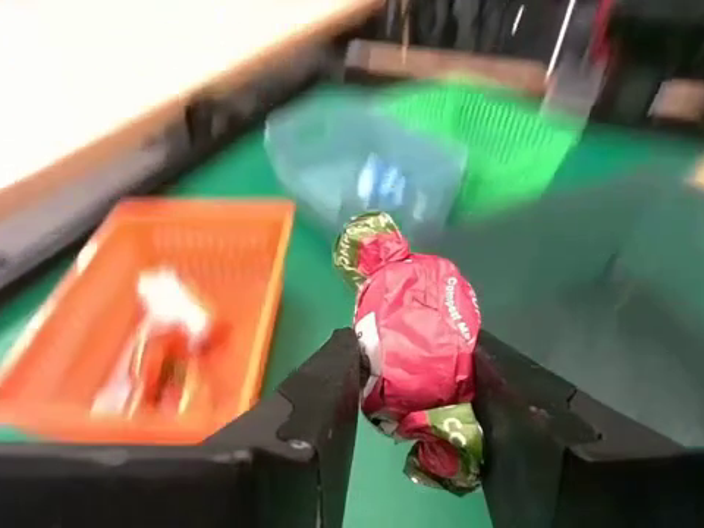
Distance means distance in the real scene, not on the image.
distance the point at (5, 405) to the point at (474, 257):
23 centimeters
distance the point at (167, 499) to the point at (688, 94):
64 centimeters
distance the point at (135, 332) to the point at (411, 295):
23 centimeters
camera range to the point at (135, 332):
28 centimeters
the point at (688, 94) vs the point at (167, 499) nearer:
The point at (167, 499)
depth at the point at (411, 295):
10 centimeters
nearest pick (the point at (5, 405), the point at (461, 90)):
The point at (5, 405)
